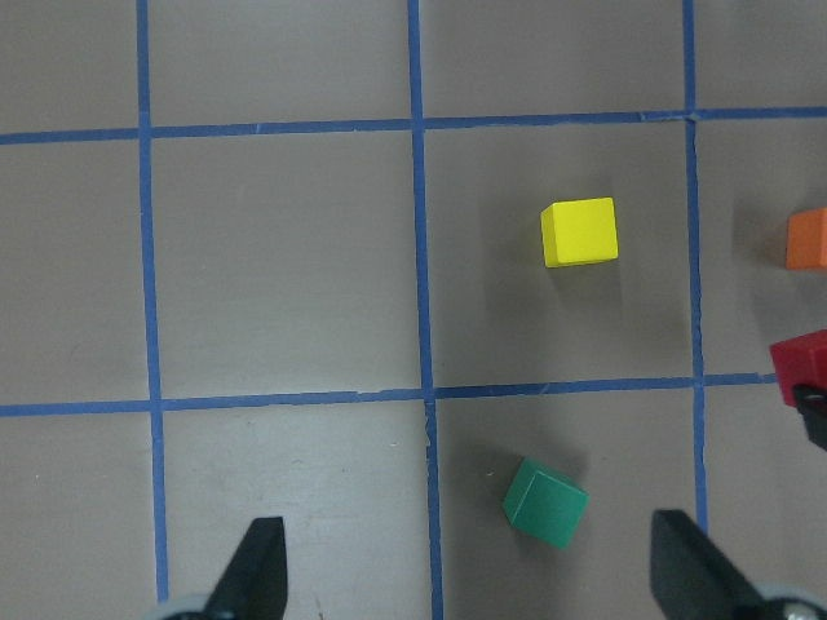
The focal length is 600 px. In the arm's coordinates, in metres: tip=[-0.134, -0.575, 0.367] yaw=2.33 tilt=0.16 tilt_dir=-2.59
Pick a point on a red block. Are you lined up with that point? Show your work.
Red block: pixel (799, 358)
Where the gripper would land: (421, 397)
Gap right in the image ≈ 0.246 m
Gap up in the image ≈ 0.034 m
Image right, in the arm's axes = (cos(yaw), sin(yaw)) = (cos(2.33), sin(2.33)) = (-0.688, 0.725)
Image up, in the arm's axes = (-sin(yaw), cos(yaw)) = (-0.725, -0.688)
Move = gap right × image right + gap up × image up = 0.246 × (-0.688, 0.725) + 0.034 × (-0.725, -0.688) = (-0.194, 0.155) m
New position = tip + move = (-0.134, -0.575) + (-0.194, 0.155) = (-0.328, -0.420) m
Length of the move = √((-0.194)² + 0.155²) = 0.248 m
Lined up (within 0.02 m)? 0.248 ≥ 0.02, so no
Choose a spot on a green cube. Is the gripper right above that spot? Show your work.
Green cube: pixel (544, 504)
Where the gripper would land: (421, 397)
Gap right in the image ≈ 0.096 m
Gap up in the image ≈ -0.082 m
Image right, in the arm's axes = (cos(yaw), sin(yaw)) = (cos(2.33), sin(2.33)) = (-0.688, 0.725)
Image up, in the arm's axes = (-sin(yaw), cos(yaw)) = (-0.725, -0.688)
Move = gap right × image right + gap up × image up = 0.096 × (-0.688, 0.725) + (-0.082) × (-0.725, -0.688) = (-0.007, 0.126) m
New position = tip + move = (-0.134, -0.575) + (-0.007, 0.126) = (-0.141, -0.449) m
Length of the move = √((-0.007)² + 0.126²) = 0.126 m
Lined up (within 0.02 m)? 0.126 ≥ 0.02, so no
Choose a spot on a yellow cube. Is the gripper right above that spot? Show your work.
Yellow cube: pixel (578, 226)
Where the gripper would land: (421, 397)
Gap right in the image ≈ 0.127 m
Gap up in the image ≈ 0.140 m
Image right, in the arm's axes = (cos(yaw), sin(yaw)) = (cos(2.33), sin(2.33)) = (-0.688, 0.725)
Image up, in the arm's axes = (-sin(yaw), cos(yaw)) = (-0.725, -0.688)
Move = gap right × image right + gap up × image up = 0.127 × (-0.688, 0.725) + 0.140 × (-0.725, -0.688) = (-0.189, -0.004) m
New position = tip + move = (-0.134, -0.575) + (-0.189, -0.004) = (-0.323, -0.579) m
Length of the move = √((-0.189)² + (-0.004)²) = 0.189 m
Lined up (within 0.02 m)? 0.189 ≥ 0.02, so no
